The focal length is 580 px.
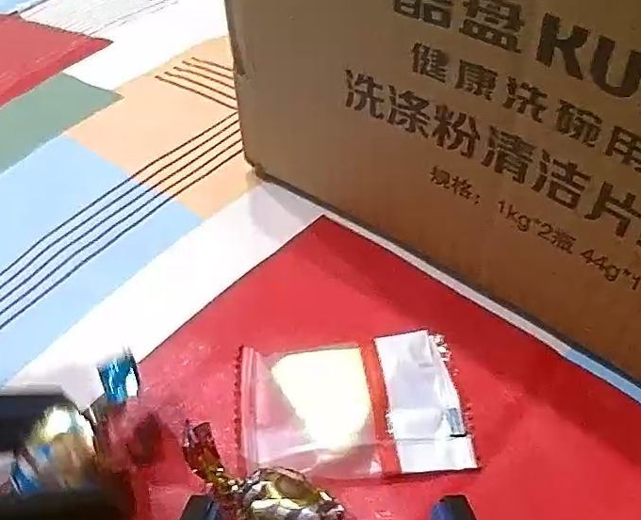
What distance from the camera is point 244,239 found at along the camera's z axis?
0.203m

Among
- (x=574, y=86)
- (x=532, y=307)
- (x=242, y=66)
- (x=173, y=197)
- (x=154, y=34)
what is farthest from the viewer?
(x=154, y=34)

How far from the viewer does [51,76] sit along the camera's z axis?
1.029 feet

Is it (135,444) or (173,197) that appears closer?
(135,444)

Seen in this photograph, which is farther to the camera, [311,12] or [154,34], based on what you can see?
[154,34]

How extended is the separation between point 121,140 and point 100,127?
0.83 inches

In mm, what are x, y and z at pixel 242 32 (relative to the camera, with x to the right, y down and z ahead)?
(-25, -74, 177)

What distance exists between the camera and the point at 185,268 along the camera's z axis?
0.194m

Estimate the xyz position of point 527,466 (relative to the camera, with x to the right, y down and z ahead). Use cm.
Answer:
(5.5, 5.3, 14.0)

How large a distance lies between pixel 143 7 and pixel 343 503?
37.6cm

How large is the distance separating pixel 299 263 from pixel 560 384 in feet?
0.302

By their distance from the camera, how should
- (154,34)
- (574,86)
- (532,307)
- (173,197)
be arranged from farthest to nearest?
(154,34) > (173,197) > (532,307) > (574,86)

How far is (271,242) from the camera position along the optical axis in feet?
0.661

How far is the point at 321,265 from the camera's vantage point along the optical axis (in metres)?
0.193

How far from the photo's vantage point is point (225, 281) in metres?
0.189

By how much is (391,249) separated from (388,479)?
0.083m

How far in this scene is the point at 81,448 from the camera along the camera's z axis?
0.120m

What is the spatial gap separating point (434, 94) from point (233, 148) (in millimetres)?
117

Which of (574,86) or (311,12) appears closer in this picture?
(574,86)

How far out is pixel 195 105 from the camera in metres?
0.272

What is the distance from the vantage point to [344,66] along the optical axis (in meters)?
0.160

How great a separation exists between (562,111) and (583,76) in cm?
1.1

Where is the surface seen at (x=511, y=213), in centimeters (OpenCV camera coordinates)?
(5.1, -1.4, 15.1)
